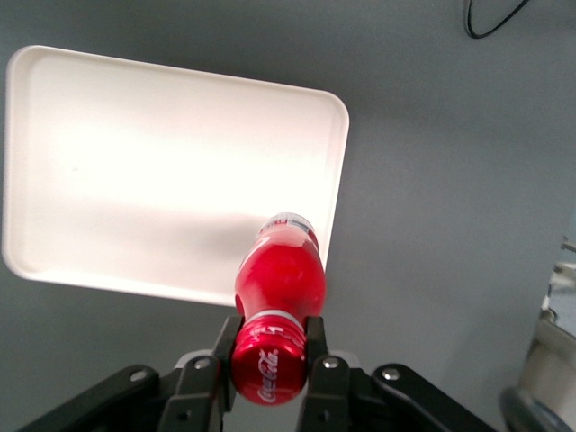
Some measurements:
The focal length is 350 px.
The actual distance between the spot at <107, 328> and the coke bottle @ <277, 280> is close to thirty-five centimetres.
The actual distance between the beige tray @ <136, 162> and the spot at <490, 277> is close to forty-six centimetres.
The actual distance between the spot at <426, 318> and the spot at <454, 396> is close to twelve centimetres.
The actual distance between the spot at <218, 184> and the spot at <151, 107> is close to eleven centimetres.
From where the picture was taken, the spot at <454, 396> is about forty-six centimetres away.
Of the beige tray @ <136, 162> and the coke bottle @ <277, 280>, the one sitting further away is the beige tray.
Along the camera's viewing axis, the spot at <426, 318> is forty-four centimetres out.
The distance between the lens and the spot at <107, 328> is forty-two centimetres.
